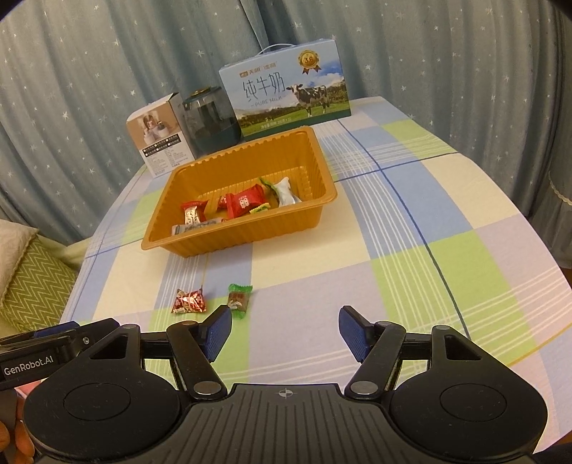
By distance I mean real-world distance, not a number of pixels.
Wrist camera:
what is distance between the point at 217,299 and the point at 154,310 0.102 metres.
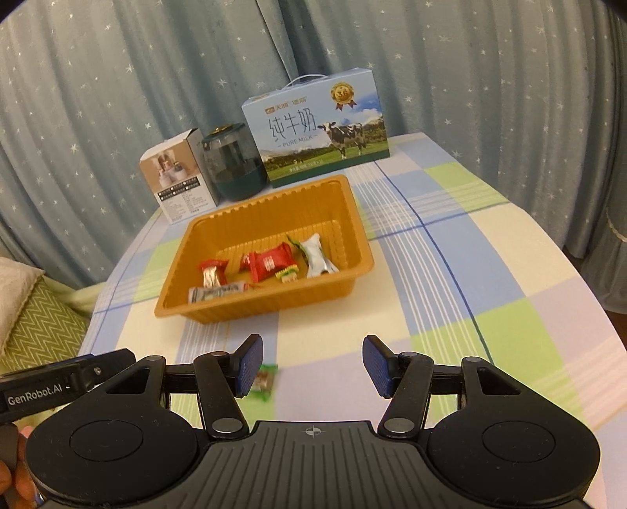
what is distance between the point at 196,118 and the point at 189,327 0.628 metres.
